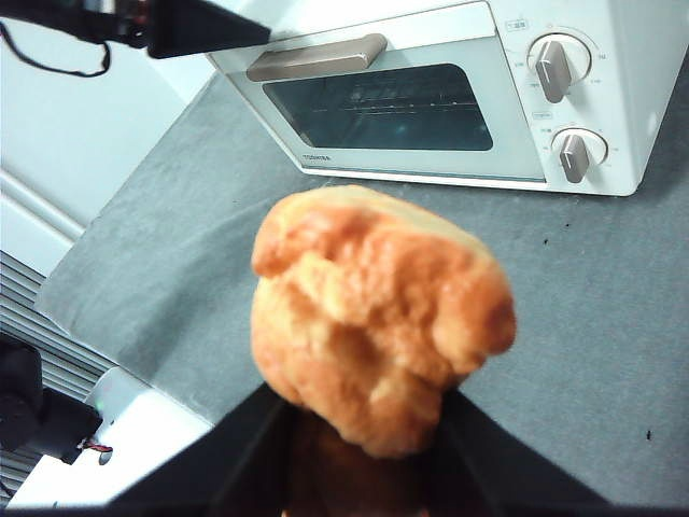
depth at the golden lumpy bread at (377, 323): 8.3 cm.
the spot at (593, 345) camera range: 34.0 cm.
the spot at (472, 114) to the golden lumpy bread at (377, 323) straight line: 33.0 cm.
camera range to the spot at (593, 296): 35.9 cm.
Euclidean the spot at (129, 83)–the spot at (14, 256): 60.9 cm.
viewer distance to the spot at (115, 290): 69.7 cm.
